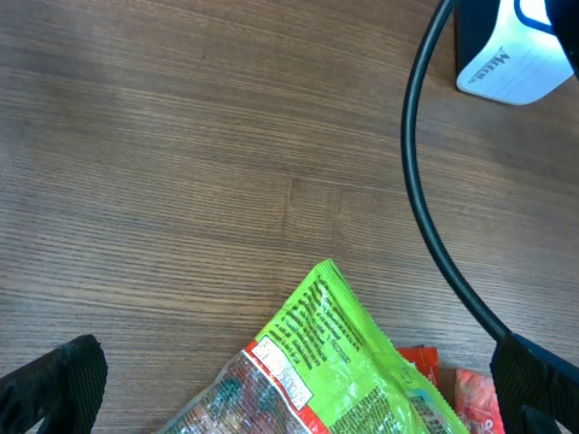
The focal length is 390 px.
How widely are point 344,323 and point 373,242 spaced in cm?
7.2

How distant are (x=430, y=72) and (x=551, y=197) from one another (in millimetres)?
156

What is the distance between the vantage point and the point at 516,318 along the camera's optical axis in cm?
30.3

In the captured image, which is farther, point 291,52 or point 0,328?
point 291,52

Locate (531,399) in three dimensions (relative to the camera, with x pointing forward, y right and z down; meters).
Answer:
(0.079, 0.050, 0.038)

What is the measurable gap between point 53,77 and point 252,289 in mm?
180

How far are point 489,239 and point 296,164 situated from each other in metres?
0.17

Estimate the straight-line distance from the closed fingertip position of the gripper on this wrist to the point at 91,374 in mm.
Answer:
48

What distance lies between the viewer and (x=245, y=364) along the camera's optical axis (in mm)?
216

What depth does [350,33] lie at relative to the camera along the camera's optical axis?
0.32 metres

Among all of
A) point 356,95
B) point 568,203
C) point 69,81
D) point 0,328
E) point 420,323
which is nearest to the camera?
point 0,328

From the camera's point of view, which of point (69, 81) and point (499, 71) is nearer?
point (69, 81)

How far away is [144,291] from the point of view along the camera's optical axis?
0.764 ft

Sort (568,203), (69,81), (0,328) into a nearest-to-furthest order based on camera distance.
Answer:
(0,328) < (69,81) < (568,203)

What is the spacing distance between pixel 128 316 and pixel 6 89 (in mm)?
153

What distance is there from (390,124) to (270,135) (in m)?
0.10

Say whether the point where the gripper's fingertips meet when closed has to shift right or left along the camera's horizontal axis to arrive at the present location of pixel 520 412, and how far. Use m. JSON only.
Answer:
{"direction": "right", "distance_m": 0.048}

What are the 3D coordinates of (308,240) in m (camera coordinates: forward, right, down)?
(0.268, 0.013, 0.016)

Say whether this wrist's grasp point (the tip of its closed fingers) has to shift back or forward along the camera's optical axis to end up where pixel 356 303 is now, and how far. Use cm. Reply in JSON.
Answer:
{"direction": "forward", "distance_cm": 13.8}

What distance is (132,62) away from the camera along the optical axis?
260 mm

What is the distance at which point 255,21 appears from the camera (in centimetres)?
29.2

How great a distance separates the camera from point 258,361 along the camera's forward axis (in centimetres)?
21.4

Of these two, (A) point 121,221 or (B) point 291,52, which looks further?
(B) point 291,52

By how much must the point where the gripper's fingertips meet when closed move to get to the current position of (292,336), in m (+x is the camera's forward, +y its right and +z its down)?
(0.127, 0.000, 0.034)

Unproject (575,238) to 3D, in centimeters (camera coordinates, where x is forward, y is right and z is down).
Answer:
(33.9, 25.6, 1.9)

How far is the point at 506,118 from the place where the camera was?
34.4cm

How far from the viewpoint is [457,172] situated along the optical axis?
1.036 ft
